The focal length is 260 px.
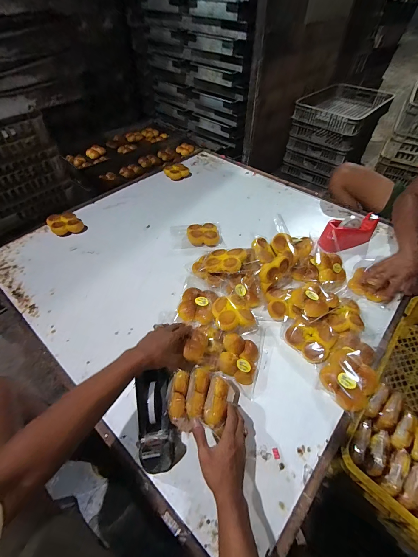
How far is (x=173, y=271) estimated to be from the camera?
87.5 cm

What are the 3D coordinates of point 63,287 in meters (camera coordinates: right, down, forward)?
(-0.467, 0.028, 0.828)

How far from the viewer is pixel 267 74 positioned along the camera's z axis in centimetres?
129.8

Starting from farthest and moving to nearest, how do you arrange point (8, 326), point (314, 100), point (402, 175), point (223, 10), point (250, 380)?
point (314, 100) > point (402, 175) > point (223, 10) > point (8, 326) > point (250, 380)

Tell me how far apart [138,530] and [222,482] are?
0.459 m

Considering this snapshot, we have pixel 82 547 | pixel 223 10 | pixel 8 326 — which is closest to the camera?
pixel 82 547

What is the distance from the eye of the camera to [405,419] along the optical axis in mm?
624

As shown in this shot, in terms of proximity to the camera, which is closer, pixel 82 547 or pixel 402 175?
pixel 82 547

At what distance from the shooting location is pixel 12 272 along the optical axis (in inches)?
34.27

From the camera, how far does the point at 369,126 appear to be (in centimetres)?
170.0

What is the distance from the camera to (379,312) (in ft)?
2.518

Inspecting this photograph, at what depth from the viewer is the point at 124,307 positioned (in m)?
0.786

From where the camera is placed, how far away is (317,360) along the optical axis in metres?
0.658

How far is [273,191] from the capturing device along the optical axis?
1.197 m

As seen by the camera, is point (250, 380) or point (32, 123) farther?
point (32, 123)

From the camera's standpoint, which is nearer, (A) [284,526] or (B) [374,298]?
(A) [284,526]

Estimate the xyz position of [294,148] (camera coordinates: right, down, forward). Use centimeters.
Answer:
(55.1, -84.0, 166.6)

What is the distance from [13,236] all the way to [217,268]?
2.707ft

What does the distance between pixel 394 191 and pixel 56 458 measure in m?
1.344

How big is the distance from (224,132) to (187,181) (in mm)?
593

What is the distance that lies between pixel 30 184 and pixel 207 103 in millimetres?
1157

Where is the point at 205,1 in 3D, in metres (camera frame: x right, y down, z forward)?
(-0.018, -1.364, 1.264)

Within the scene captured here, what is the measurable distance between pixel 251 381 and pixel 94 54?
6.902ft
